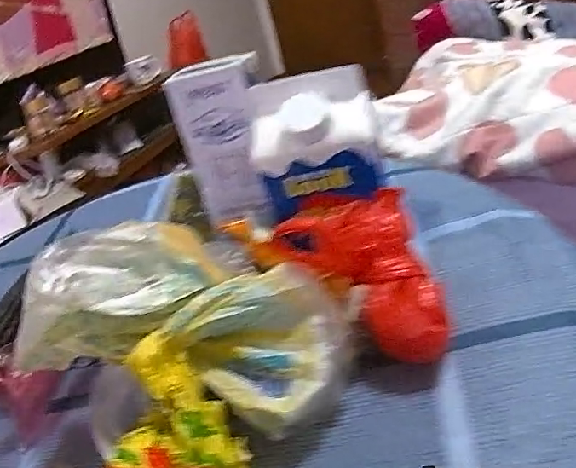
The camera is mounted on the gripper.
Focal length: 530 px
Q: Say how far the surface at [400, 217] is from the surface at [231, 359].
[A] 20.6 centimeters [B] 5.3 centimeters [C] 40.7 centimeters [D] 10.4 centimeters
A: [D]
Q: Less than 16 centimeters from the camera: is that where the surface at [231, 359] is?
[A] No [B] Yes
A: [A]
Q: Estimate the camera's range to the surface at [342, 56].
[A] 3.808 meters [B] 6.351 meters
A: [A]
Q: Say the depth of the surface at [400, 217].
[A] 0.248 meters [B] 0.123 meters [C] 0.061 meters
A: [A]
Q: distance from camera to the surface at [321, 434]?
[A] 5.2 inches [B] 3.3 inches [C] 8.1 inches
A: [C]
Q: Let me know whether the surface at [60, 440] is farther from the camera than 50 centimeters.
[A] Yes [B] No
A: [B]
